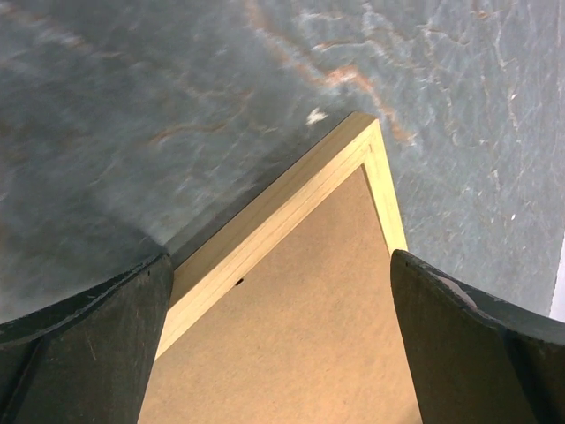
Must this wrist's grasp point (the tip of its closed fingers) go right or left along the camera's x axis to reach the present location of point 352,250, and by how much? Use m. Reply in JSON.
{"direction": "right", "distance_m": 0.040}

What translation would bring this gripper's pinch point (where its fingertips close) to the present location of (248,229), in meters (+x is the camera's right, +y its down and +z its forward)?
(-0.012, -0.012, 0.009)

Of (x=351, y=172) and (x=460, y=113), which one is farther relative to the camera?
(x=460, y=113)

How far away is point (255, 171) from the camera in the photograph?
0.531ft

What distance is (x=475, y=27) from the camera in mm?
223

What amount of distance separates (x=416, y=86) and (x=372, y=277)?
0.115 metres

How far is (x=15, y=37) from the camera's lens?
0.097 m

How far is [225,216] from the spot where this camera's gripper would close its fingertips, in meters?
0.030

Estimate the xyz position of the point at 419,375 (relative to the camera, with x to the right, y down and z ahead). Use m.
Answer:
(0.042, 0.050, 0.116)

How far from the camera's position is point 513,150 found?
1.080 feet

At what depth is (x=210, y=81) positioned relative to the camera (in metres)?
0.134

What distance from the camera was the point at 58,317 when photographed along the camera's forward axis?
8.5cm

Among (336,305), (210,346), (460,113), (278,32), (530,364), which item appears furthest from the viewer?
(460,113)

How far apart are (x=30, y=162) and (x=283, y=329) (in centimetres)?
13.8

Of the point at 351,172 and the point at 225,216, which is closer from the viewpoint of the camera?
the point at 225,216

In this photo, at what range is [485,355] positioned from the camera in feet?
0.255

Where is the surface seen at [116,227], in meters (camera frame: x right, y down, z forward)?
(-0.058, 0.005, 0.134)

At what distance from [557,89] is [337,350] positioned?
1.005 feet

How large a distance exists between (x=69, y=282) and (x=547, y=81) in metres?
0.378

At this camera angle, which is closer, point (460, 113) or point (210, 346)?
point (210, 346)

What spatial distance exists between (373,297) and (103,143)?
0.620ft

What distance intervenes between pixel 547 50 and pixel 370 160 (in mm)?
224

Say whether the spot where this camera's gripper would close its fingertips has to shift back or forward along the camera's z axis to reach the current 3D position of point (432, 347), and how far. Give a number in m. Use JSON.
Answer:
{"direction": "back", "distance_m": 0.043}

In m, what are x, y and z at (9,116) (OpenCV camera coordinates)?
(-0.074, -0.026, 0.103)

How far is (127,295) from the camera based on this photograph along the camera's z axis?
4.23 inches

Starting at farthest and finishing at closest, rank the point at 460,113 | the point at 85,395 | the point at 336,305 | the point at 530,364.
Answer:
1. the point at 460,113
2. the point at 336,305
3. the point at 85,395
4. the point at 530,364

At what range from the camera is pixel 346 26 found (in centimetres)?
16.3
